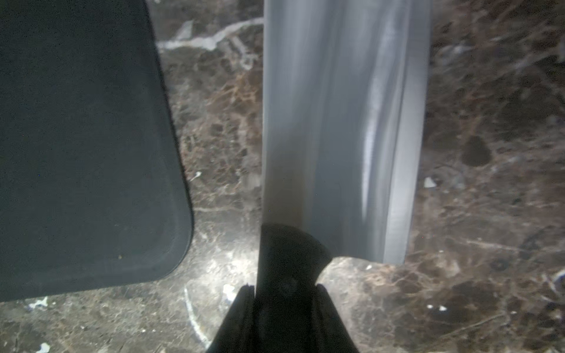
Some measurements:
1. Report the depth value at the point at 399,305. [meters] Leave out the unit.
0.134
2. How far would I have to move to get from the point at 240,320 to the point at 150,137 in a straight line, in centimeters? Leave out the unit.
11.5
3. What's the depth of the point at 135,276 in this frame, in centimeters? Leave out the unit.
14.1
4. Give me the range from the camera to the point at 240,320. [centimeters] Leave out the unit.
7.0
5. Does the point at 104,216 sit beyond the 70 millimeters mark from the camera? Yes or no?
Yes.
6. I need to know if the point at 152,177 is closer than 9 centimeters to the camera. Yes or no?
No.
